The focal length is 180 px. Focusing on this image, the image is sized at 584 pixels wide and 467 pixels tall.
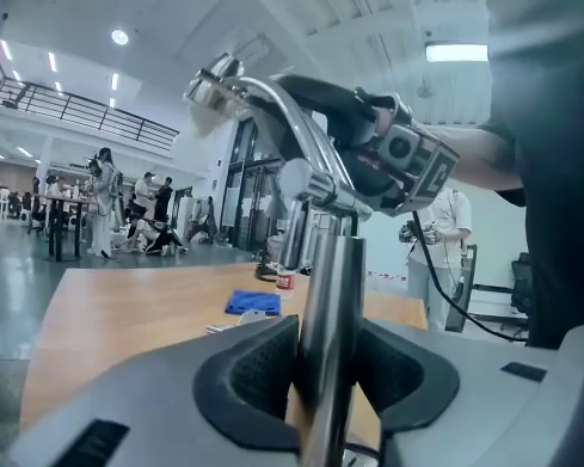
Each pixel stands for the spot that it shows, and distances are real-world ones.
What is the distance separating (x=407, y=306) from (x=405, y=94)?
250.9 cm

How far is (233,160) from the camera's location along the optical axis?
576.6 centimetres

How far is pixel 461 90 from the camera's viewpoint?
119.8cm

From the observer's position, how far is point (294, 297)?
620mm

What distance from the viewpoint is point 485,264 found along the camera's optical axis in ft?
5.654

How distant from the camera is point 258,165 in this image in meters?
5.042

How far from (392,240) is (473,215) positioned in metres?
1.348

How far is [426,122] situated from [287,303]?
3159 mm

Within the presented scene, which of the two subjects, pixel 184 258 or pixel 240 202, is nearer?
pixel 184 258

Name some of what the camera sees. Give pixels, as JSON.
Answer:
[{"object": "thick steel post", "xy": [329, 311]}]

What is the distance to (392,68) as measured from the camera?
133.0cm

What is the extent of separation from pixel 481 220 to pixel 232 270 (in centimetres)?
321.8

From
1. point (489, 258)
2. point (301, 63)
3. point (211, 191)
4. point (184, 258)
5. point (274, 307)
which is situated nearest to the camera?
point (274, 307)

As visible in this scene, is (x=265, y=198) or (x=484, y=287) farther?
(x=265, y=198)

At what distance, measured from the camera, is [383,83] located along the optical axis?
1571mm

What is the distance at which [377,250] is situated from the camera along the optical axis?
266.3 centimetres

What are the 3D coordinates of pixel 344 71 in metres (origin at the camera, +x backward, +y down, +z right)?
(-1.546, -1.835, 0.516)

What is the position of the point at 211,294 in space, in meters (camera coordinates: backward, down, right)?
(-0.569, 0.198, -0.266)
